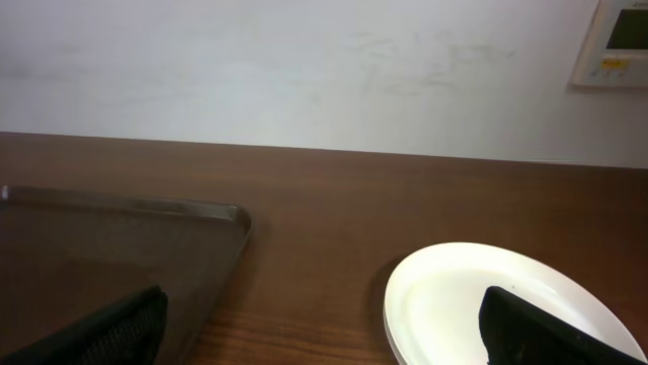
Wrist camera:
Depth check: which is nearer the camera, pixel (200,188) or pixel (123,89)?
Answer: Pixel (200,188).
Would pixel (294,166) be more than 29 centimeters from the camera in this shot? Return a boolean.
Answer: True
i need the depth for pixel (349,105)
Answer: 59.6 centimeters.
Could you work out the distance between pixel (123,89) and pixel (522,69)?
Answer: 72.0 centimeters.
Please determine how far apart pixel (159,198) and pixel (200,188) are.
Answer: 6.2 centimeters.
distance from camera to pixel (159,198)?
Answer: 46.5 centimeters.
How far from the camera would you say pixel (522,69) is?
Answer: 53.4 centimeters.
